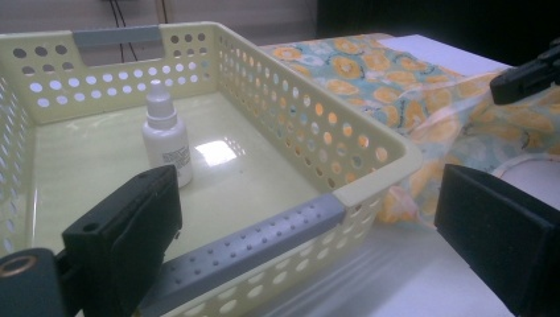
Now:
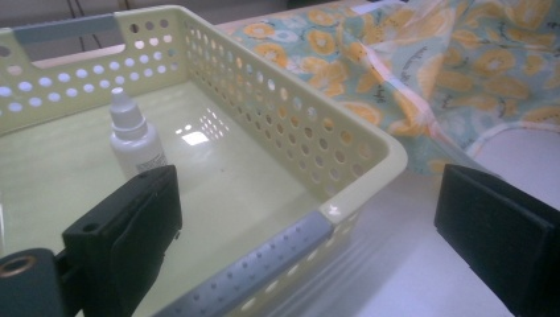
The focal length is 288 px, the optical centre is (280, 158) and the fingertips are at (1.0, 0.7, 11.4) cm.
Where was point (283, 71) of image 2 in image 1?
[307, 80]
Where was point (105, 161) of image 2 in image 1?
[133, 154]
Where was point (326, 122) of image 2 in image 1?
[346, 127]
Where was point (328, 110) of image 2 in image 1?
[347, 115]
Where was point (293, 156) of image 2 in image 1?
[311, 162]
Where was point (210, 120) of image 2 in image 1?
[233, 127]
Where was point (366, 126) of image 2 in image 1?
[383, 129]
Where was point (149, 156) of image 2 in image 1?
[175, 146]
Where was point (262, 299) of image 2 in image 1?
[269, 288]
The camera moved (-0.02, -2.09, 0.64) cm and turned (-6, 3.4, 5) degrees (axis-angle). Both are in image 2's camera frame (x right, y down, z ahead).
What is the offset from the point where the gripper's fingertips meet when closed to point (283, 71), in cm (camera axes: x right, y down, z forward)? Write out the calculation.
Match in image 1: (307, 80)
Lens distortion: small
Without the rotation = (307, 80) rotated by (6, -3.4, -5) degrees = (282, 45)
Shift in y = 45 - 71 = -26 px
Pixels from centre = 45 - 158 = -113 px
Depth = (focal length * move down - pixels from centre * move ahead) / shift = (288 * (-2.09) - (-113) * 0.64) / (-26) = (-601.92 - (-72.32)) / (-26) = -529.6 / (-26) = 20.4 cm
Right of the camera = (x - centre x) * depth / focal length = (283 - 280) * 20.4 / 288 = 0.2 cm
Down from the camera = (y - centre y) * depth / focal length = (71 - 158) * 20.4 / 288 = -6.2 cm
From the fingertips = (right, down, depth) - fingertips = (0.2, -6.2, 20.4) - (1.0, 0.7, 11.4) = (-0.8, -6.9, 9.0) cm
Is that point where the fingertips would close? no
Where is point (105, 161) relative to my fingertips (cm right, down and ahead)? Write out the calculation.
Match in image 1: (133, 154)
Lens distortion: small
Without the rotation = (133, 154) rotated by (6, -3.4, -5) degrees = (109, 137)
Shift in y = 137 - 161 = -24 px
Pixels from centre = 137 - 158 = -21 px
Depth = (focal length * move down - pixels from centre * move ahead) / shift = (288 * (-2.09) - (-21) * 0.64) / (-24) = (-601.92 - (-13.44)) / (-24) = -588.48 / (-24) = 24.5 cm
Right of the camera ≈ -15.1 cm
Down from the camera ≈ 0.3 cm
From the fingertips = (right, down, depth) - fingertips = (-15.1, 0.3, 24.5) - (1.0, 0.7, 11.4) = (-16.1, -0.4, 13.1) cm
Is that point where the fingertips would close? no
